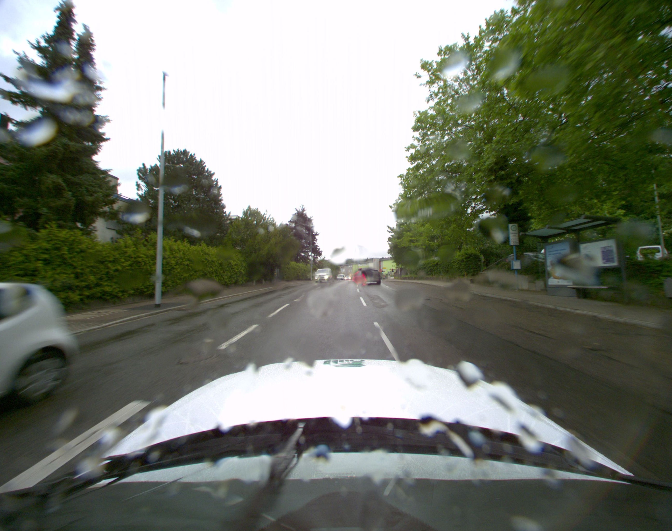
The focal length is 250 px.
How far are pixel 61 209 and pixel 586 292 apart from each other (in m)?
20.2

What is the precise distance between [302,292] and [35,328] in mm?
13876

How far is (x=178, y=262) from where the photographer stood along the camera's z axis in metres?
14.6

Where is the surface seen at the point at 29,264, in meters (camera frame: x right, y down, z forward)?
(-9.67, 0.00, 7.82)

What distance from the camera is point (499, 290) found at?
13607mm

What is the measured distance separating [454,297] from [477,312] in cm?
406

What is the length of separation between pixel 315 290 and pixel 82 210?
40.7 feet

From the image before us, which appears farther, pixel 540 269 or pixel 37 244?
pixel 540 269

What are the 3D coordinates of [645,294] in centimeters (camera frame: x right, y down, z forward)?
(962, 96, 795)

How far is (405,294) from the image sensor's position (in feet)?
47.5

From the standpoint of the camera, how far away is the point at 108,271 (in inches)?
406

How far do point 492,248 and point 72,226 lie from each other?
42.0 meters

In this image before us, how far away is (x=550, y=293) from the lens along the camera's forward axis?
11067 mm

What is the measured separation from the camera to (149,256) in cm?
1260

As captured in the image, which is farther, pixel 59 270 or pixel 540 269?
pixel 540 269

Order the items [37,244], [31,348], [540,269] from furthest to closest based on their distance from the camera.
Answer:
[540,269] > [37,244] > [31,348]

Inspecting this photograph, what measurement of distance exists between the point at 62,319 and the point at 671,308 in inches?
527

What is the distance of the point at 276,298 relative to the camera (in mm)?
13259

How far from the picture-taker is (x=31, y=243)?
805 cm

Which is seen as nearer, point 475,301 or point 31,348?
point 31,348

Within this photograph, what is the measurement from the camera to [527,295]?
11130mm

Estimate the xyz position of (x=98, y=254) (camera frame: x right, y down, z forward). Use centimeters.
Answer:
(-958, -37, 994)

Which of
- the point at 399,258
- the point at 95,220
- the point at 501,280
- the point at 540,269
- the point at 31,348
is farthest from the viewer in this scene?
the point at 399,258
